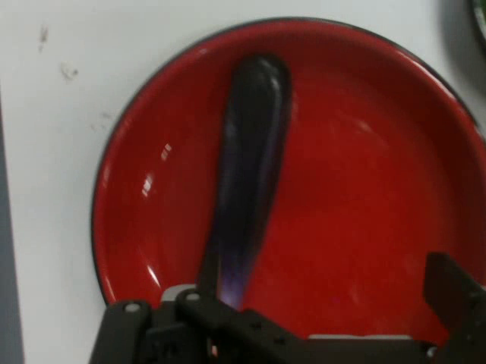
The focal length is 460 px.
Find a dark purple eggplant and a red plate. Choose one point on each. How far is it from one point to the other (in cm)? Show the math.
Dark purple eggplant: at (247, 174), depth: about 29.4 cm
Red plate: at (364, 197), depth: about 31.1 cm
Difference in the image plane: about 8.1 cm
Depth difference = 31.1 - 29.4 = 1.7 cm
Straight-line distance = sqrt(difference in the image plane^2 + depth difference^2) = sqrt(8.1^2 + 1.7^2) = 8.3 cm
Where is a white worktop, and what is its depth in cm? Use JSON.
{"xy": [53, 152], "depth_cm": 32.6}
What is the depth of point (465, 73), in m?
0.295
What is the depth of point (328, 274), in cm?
31.5
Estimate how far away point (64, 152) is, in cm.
32.5
